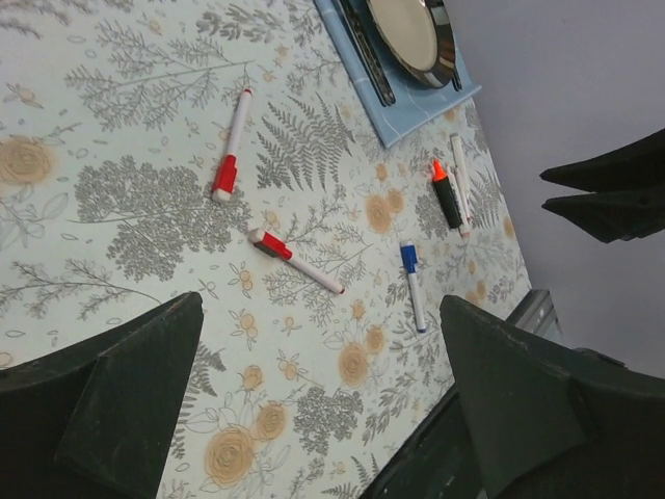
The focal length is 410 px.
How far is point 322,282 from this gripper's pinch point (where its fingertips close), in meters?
0.23

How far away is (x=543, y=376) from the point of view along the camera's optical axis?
80 mm

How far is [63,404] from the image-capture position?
0.07 meters

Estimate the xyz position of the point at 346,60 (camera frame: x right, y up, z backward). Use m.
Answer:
(0.026, 0.223, -0.470)

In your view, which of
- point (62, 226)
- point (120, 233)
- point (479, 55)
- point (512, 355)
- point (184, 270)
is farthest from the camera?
point (479, 55)

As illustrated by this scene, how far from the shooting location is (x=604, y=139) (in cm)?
64.8

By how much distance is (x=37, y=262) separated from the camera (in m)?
0.24

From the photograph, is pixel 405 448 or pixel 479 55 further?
pixel 479 55

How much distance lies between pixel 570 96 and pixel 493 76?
0.13 m

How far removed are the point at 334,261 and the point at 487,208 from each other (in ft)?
1.26

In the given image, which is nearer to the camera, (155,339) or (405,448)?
(155,339)

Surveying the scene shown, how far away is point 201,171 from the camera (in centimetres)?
32.2

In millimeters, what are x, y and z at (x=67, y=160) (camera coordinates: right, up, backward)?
(-164, 59, -257)

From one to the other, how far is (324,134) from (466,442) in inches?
16.12

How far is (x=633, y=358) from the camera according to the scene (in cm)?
72.3

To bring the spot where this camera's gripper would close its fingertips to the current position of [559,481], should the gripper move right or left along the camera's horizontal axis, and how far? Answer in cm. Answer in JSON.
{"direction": "right", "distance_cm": 4.6}

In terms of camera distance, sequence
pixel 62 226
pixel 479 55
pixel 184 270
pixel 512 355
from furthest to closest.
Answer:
1. pixel 479 55
2. pixel 184 270
3. pixel 62 226
4. pixel 512 355

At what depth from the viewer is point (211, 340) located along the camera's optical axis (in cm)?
30.3

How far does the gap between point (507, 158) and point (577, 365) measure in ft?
2.48

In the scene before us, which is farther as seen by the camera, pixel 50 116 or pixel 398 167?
pixel 398 167

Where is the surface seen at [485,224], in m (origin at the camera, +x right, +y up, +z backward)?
(0.261, 0.047, -0.658)

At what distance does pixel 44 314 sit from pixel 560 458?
0.858 feet

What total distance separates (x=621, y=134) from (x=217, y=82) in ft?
2.06

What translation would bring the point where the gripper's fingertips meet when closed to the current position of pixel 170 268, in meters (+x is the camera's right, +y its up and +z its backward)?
(-0.108, 0.007, -0.142)

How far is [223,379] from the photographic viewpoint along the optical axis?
0.997 ft

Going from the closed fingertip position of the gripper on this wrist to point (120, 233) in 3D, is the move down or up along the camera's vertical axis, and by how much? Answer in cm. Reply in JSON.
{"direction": "up", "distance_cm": 3.1}

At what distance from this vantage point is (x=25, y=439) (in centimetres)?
6.3
